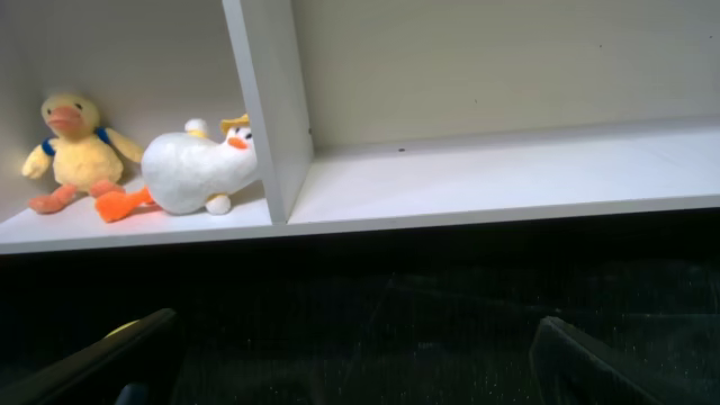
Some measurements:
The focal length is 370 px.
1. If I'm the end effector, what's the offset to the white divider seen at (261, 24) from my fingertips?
To bring the fingertips to the white divider seen at (261, 24), the gripper must move 3 inches to the left, 2 inches up and 10 inches forward.
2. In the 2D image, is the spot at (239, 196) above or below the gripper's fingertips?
In the 2D image, the spot at (239, 196) is above the gripper's fingertips.
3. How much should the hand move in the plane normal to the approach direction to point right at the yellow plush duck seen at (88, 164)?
To line the gripper up with the yellow plush duck seen at (88, 164) in its own frame, it should move 12 inches to the left and 3 inches down.
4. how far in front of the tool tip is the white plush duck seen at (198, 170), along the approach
The approach-axis offset between the TCP and the white plush duck seen at (198, 170) is 9 inches.
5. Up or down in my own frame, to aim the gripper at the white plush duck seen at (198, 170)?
In gripper coordinates, the vertical direction toward the white plush duck seen at (198, 170) is down.
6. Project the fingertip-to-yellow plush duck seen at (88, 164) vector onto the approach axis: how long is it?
The along-axis distance from the fingertips to the yellow plush duck seen at (88, 164) works out to 12 inches.
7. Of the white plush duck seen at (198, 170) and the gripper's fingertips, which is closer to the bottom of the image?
The gripper's fingertips are nearer the bottom of the image than the white plush duck seen at (198, 170).
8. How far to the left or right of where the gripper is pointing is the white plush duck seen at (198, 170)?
Measured left/right from the fingertips, the white plush duck seen at (198, 170) sits 6 inches to the left.
